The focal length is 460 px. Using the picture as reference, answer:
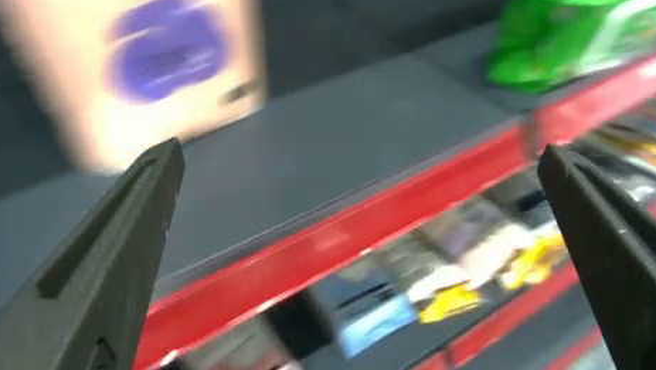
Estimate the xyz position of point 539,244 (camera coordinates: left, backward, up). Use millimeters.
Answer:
(-340, -752, -96)

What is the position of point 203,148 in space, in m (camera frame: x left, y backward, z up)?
(0.103, -0.387, 0.030)

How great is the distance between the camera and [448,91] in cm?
43.7

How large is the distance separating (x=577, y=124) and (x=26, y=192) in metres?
0.48

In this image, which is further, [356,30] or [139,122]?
[356,30]

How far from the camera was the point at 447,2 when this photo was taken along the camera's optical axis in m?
0.59

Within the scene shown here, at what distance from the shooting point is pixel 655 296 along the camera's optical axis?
0.08 metres

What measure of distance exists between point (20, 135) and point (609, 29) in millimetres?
507

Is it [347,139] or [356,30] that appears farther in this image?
[356,30]

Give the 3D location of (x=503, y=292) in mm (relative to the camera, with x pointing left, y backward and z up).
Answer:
(-287, -764, -176)

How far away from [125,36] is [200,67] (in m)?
0.06

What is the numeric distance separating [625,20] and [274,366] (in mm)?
563

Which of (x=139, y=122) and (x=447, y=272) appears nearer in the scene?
(x=139, y=122)

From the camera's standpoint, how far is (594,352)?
1.21 m

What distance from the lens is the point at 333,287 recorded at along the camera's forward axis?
2.387 ft

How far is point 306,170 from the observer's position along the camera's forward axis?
360 millimetres

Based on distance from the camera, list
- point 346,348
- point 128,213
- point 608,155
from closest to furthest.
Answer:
point 128,213, point 346,348, point 608,155

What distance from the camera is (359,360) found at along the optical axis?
0.69 m

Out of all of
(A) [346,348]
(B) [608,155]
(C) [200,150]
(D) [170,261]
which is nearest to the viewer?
(D) [170,261]

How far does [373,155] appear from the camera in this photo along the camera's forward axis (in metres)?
0.37

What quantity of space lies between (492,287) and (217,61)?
60.1 centimetres

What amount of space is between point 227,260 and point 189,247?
0.090 feet

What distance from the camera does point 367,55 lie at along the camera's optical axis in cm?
49.2
